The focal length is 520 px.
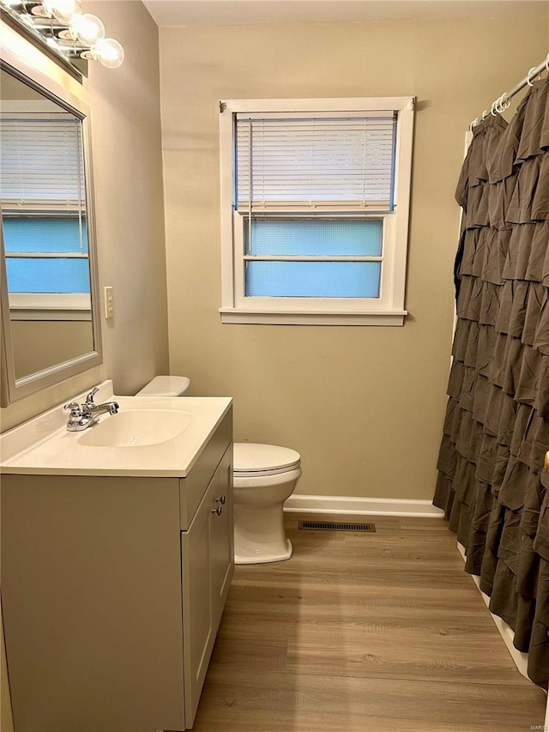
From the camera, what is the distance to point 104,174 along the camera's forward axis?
1.95 meters

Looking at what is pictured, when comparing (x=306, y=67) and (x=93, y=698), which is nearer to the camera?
(x=93, y=698)

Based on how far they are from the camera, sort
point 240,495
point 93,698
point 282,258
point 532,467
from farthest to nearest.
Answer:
point 282,258 > point 240,495 > point 532,467 > point 93,698

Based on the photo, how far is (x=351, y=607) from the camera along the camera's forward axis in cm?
212

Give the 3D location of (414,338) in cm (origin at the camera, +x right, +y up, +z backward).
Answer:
(75, 15, -276)

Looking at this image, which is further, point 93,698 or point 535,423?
point 535,423

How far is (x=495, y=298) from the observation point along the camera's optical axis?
6.84 feet

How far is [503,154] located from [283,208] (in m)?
1.13

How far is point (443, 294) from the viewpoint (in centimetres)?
271

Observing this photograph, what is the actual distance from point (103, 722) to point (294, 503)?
66.1 inches

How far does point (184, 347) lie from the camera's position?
287 centimetres

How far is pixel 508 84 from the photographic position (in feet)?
8.23

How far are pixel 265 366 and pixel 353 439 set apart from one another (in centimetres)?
64

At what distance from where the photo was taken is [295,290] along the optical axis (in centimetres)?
280

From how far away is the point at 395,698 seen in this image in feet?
5.52

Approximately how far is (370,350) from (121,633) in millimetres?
1885

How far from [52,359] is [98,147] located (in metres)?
0.85

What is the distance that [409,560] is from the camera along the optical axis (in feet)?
8.08

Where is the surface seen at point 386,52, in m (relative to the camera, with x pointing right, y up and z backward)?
(0.55, 1.53, -2.54)

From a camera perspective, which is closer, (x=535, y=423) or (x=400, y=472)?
(x=535, y=423)

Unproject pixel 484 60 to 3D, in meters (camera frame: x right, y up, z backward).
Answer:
(1.01, 1.47, -2.50)

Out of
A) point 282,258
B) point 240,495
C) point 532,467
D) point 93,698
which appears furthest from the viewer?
point 282,258

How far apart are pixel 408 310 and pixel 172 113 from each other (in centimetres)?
159
